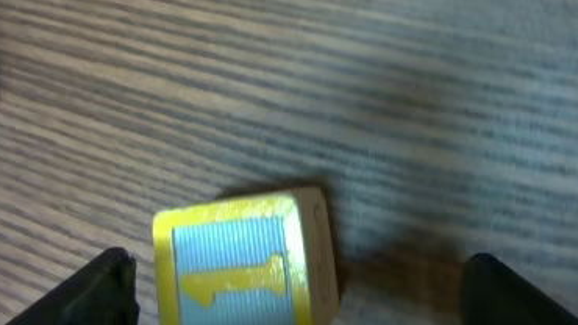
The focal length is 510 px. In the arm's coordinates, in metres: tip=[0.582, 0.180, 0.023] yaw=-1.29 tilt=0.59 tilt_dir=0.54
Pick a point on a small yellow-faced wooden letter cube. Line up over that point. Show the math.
Small yellow-faced wooden letter cube: pixel (247, 297)
Where the gripper would land: (309, 277)
Error right in the picture ~ -0.011 m
Error up in the picture ~ -0.004 m
Picture right, in the arm's axes = (cos(yaw), sin(yaw)) = (cos(-1.29), sin(-1.29)) = (0.277, -0.961)
Picture up, in the arm's axes = (-sin(yaw), cos(yaw)) = (0.961, 0.277)
Move = error right * picture right + error up * picture up = -0.011 * (0.277, -0.961) + (-0.004) * (0.961, 0.277) = (-0.007, 0.009) m
New position = tip + move = (0.582, 0.180) + (-0.007, 0.009) = (0.575, 0.189) m
Length of the move = sqrt((-0.007)**2 + 0.009**2) = 0.011 m
Lined up to begin with (within 0.02 m)? 0.011 < 0.02, so yes
